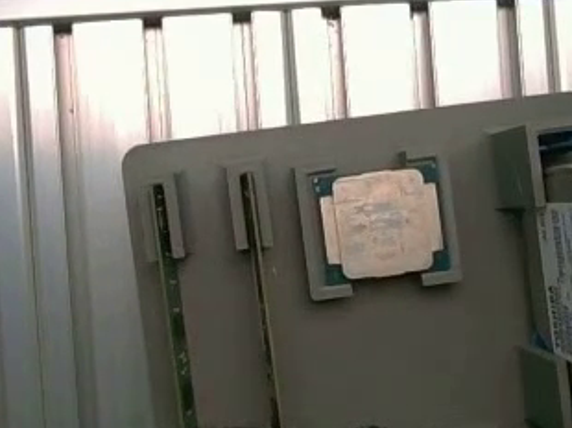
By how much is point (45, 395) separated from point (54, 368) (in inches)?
0.50

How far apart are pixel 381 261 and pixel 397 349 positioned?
4.2 centimetres

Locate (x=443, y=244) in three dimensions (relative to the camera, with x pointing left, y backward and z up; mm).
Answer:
(-66, -308, -13)

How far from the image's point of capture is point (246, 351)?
1.027ft

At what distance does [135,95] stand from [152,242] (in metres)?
0.072

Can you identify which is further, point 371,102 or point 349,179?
point 371,102

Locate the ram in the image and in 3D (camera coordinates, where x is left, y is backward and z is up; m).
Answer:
(262, 307), at (0.010, -0.296, -0.038)

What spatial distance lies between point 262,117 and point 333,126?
32 mm

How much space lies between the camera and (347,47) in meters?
0.327

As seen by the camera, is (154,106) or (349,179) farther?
(154,106)

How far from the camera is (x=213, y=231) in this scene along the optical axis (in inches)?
12.32

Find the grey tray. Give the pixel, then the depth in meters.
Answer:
(443, 364), 0.320 meters

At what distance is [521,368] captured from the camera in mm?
322

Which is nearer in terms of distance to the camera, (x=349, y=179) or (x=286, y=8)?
(x=349, y=179)

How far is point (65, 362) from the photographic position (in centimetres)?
31.6

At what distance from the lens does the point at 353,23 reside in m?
0.327

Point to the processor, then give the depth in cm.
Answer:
(379, 224), 30.4 cm

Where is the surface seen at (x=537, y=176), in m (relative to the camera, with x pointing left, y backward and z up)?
(-0.098, -0.285, 0.015)

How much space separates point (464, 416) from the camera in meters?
0.321

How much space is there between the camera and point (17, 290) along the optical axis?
316mm
